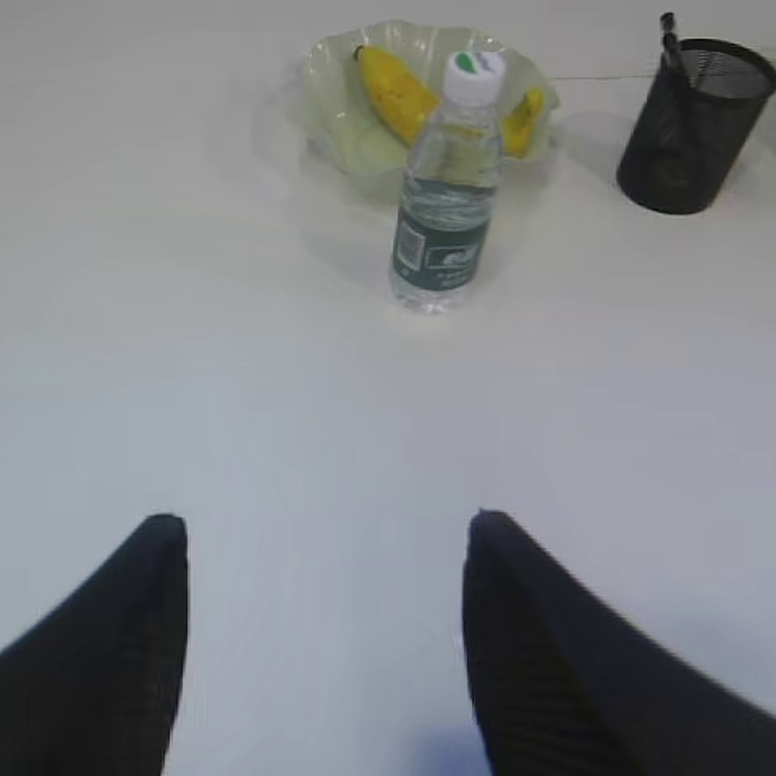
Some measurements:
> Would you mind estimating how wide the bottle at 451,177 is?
5 centimetres
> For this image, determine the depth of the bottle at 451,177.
47 centimetres
